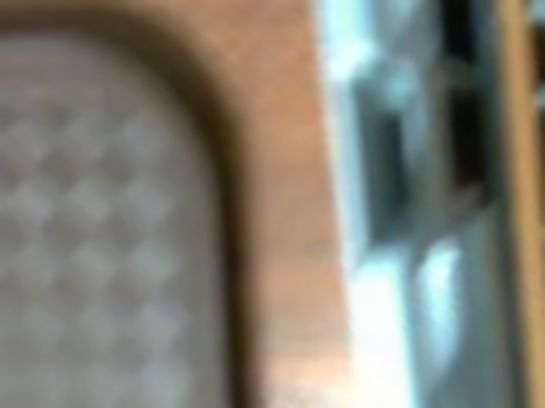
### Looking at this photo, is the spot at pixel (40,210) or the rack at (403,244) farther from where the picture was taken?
The spot at pixel (40,210)

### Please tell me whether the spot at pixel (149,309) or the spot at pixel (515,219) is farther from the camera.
The spot at pixel (149,309)

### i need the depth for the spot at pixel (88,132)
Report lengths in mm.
Roughly 276 millimetres

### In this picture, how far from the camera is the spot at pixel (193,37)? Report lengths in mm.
Roughly 263 millimetres

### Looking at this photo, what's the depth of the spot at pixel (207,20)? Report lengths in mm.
Roughly 262 millimetres

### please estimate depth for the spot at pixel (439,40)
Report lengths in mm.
Roughly 181 millimetres

